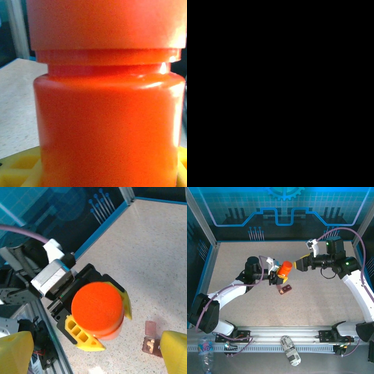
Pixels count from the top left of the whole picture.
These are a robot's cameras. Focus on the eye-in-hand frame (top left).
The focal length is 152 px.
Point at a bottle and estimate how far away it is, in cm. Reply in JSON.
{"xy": [107, 117], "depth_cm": 4.5}
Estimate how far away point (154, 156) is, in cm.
4.9
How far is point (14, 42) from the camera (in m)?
0.691
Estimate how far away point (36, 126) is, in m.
0.400
